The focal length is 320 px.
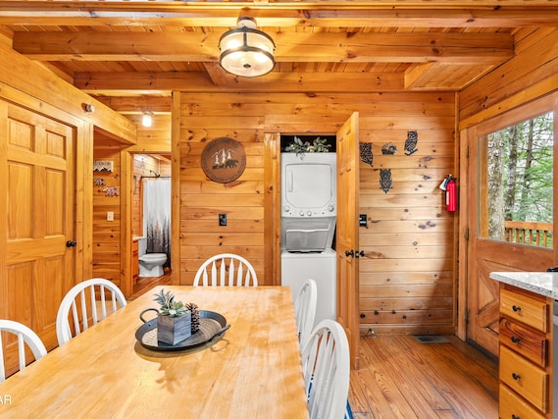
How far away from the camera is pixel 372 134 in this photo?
326 centimetres

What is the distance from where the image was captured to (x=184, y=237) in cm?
320

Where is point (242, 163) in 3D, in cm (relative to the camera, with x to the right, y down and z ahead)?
(-36, -46, 320)

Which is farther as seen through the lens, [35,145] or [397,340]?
[397,340]

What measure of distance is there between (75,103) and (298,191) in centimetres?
233

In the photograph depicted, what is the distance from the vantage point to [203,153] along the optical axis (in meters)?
3.21

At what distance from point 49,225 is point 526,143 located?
3903 millimetres

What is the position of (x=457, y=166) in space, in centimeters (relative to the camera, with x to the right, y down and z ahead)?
(179, -43, 321)

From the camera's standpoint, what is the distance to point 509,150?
2.57m

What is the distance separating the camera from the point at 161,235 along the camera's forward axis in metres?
6.12

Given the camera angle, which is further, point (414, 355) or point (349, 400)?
point (414, 355)

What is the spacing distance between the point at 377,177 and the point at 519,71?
1.38m

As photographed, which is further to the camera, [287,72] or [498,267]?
[287,72]

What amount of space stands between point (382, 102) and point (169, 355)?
119 inches

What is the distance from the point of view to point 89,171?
3.32 meters

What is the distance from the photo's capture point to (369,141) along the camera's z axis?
3.26m

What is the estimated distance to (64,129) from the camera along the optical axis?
9.77ft

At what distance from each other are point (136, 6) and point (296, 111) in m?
1.67

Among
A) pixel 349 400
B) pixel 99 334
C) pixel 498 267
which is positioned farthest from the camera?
pixel 498 267

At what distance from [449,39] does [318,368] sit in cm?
263

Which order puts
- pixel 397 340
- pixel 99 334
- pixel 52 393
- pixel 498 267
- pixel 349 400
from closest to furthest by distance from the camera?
pixel 52 393 < pixel 99 334 < pixel 349 400 < pixel 498 267 < pixel 397 340

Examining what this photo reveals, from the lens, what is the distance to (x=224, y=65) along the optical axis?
1665mm

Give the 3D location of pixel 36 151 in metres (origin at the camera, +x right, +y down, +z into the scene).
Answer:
(-1.98, -0.47, 2.65)
